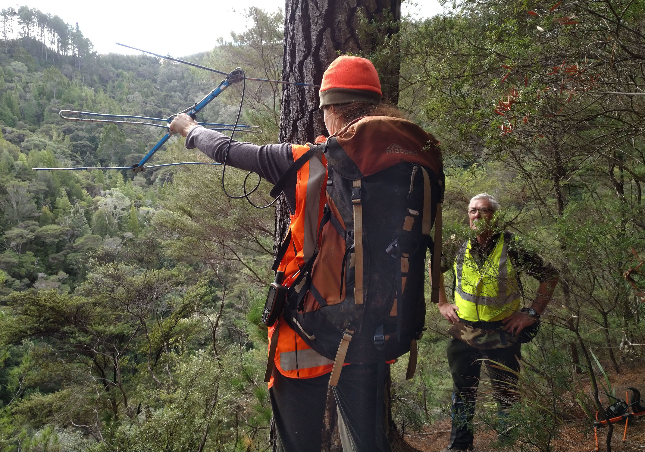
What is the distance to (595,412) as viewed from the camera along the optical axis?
1.70m

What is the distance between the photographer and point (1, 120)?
3625 cm

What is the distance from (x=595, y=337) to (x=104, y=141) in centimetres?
3200

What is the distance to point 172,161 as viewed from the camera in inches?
262

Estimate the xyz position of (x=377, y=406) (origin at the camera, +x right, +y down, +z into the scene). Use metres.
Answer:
(0.16, 0.54, 1.14)

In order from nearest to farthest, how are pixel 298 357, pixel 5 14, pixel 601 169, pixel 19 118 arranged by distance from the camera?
pixel 298 357 → pixel 601 169 → pixel 19 118 → pixel 5 14

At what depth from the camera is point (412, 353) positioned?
124cm

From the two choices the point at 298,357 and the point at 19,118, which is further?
the point at 19,118

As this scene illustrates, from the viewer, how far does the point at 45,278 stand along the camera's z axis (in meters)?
20.8

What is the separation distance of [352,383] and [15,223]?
2923 centimetres

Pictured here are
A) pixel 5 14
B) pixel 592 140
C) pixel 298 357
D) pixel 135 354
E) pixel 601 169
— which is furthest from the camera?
pixel 5 14

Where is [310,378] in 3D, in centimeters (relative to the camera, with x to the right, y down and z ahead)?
(-4, 47, 119)

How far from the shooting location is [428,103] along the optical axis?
1479 mm

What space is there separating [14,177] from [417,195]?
103 feet

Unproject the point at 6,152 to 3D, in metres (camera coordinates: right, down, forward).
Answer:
(-21.76, -5.05, 26.22)

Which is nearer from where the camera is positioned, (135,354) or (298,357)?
(298,357)

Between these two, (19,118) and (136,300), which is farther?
(19,118)

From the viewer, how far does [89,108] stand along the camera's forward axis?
38625mm

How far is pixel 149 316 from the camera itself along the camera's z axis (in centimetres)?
1169

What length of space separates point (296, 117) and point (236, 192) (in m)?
3.36

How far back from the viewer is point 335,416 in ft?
5.53

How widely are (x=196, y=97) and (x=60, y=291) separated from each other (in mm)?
14140

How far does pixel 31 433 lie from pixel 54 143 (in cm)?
2809
